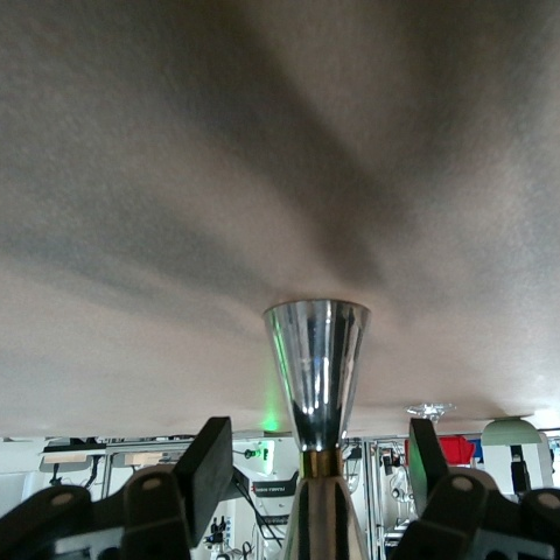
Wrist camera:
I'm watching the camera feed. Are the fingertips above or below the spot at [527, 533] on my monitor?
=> The fingertips appear above the spot at [527, 533] in the photo.
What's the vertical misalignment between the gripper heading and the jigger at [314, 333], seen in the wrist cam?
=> Move 1.8 in up.
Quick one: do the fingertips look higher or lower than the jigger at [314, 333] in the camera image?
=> In the camera image, the fingertips appear lower than the jigger at [314, 333].
